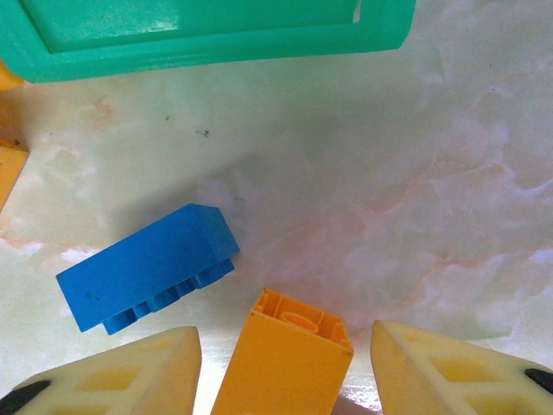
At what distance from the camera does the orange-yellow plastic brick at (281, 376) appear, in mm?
~94 mm
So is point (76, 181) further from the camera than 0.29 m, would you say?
nope
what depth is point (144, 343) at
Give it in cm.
~8.0 cm
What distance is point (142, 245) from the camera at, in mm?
~99 mm
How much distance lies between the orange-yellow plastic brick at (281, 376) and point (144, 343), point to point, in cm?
~3.9 cm
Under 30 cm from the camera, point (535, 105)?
yep
